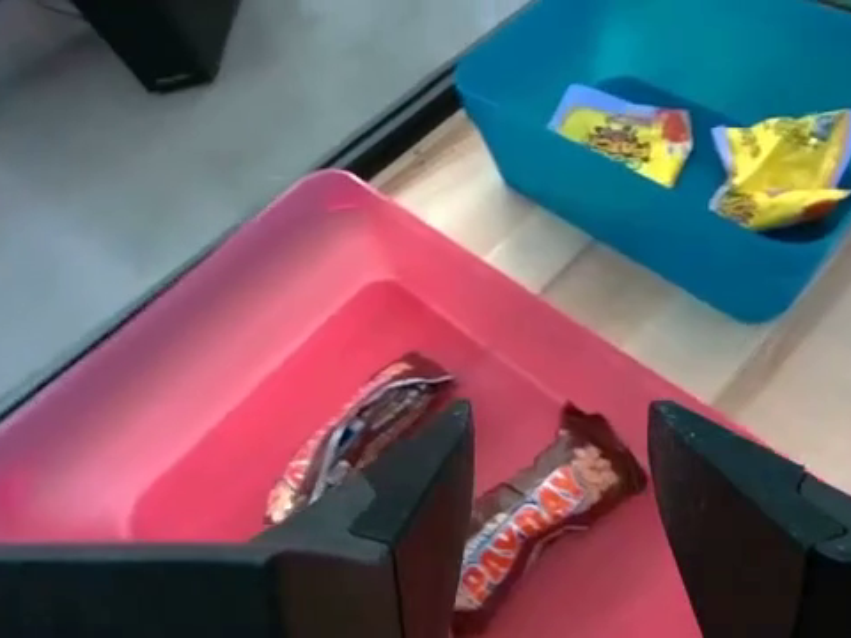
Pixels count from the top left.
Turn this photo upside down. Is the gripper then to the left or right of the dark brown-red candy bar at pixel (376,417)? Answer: Left
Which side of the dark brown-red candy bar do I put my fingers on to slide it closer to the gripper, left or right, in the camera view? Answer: Left
